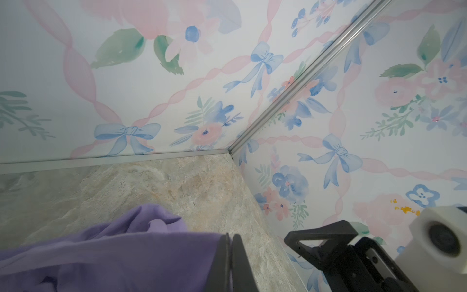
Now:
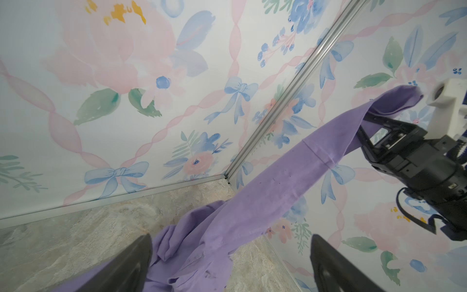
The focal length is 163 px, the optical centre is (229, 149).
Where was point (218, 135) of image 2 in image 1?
[232, 107]
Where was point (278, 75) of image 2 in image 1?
[305, 50]
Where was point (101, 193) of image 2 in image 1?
[109, 151]
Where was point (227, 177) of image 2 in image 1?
[230, 153]
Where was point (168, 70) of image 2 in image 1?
[200, 20]
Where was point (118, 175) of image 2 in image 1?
[128, 133]
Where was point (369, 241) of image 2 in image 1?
[363, 226]
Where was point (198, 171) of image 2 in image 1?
[204, 143]
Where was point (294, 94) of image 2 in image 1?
[315, 74]
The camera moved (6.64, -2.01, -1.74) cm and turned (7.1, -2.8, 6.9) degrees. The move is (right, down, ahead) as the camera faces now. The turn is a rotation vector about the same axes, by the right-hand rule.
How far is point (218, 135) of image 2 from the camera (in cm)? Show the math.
Match in image 1: (232, 107)
Lens distortion: small
With the camera's turn undone = (232, 107) rotated by (-7.1, 2.8, -6.9) degrees = (236, 127)
Parallax in x = 236 - 218 = 18 px
Pixels from centre = 236 - 229 = 7 px
Depth = (focal length * move right - pixels from centre * move ahead) / parallax = (163 * 6.64 - 7 * (-1.74)) / 18 = (1082.32 - (-12.18)) / 18 = 1094.5 / 18 = 60.8 cm
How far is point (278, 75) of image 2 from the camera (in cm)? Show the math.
Match in image 1: (305, 50)
Lens distortion: small, but non-square pixels can throw off triangulation
Estimated depth ≈ 56.6 cm
